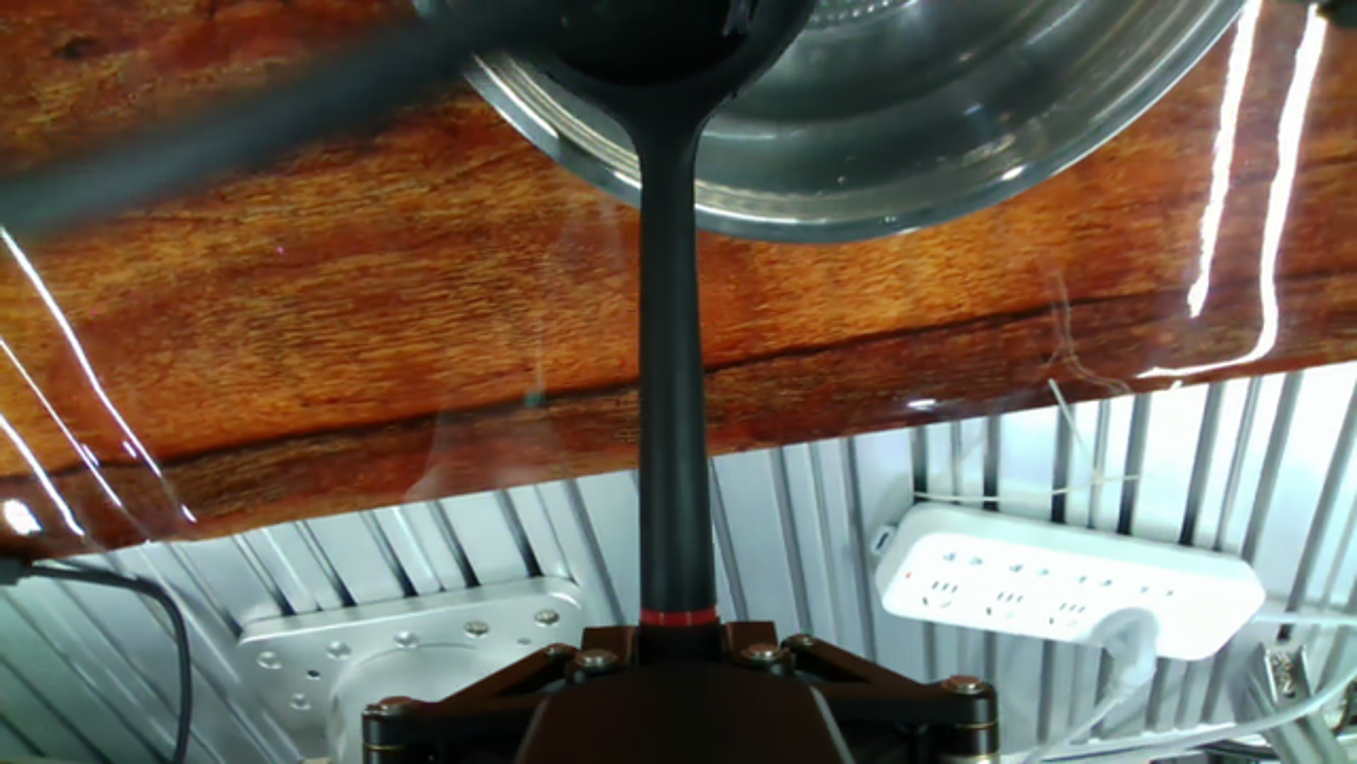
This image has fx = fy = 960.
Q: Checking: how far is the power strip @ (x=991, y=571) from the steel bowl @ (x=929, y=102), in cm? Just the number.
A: 31.0
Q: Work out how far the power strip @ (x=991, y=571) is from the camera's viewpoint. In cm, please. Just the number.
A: 57.4
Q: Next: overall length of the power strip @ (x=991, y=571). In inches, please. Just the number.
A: 9.6
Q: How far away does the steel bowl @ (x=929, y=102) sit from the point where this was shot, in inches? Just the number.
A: 14.7
